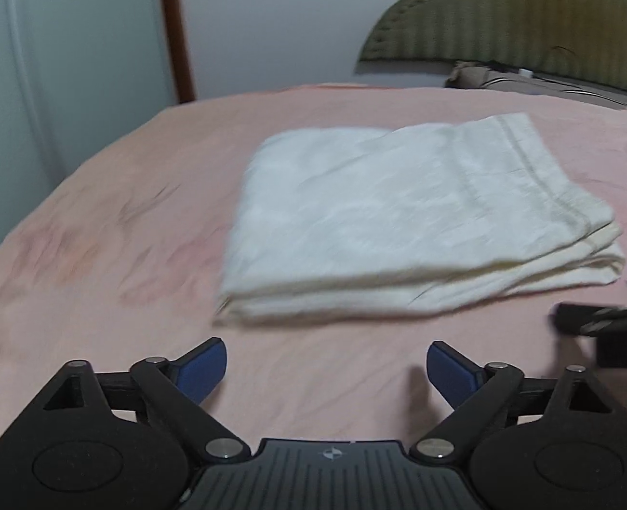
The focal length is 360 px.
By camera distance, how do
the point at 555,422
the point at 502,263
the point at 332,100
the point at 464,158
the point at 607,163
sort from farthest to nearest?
1. the point at 332,100
2. the point at 607,163
3. the point at 464,158
4. the point at 502,263
5. the point at 555,422

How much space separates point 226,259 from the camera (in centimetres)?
20.3

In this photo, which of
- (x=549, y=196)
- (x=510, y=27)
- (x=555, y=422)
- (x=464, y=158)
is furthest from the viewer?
(x=510, y=27)

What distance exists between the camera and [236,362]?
17.9cm

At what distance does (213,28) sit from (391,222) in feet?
4.650

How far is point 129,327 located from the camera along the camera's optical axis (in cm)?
19.9

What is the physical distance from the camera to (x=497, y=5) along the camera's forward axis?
38.80 inches

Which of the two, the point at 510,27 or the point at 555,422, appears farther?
the point at 510,27

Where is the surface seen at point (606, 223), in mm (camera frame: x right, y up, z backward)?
(205, 23, -191)

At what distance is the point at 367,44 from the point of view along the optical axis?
1.191 meters

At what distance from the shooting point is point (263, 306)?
184mm

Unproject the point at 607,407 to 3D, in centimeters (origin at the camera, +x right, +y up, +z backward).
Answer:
(7.3, -3.8, -6.2)

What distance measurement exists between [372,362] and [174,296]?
0.130 m

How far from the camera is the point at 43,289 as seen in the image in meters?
0.226

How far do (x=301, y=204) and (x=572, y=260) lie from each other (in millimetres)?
188

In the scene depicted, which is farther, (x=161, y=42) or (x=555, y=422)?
(x=161, y=42)

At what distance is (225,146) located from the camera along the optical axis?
41.7cm

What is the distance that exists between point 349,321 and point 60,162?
893mm

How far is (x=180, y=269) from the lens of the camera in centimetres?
23.8

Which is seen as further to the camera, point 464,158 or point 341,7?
point 341,7

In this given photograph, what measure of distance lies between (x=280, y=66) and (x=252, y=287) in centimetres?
137.0

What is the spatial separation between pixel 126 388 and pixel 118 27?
1.259 meters

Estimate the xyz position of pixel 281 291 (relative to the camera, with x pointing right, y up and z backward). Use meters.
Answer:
(-0.016, -0.018, -0.182)
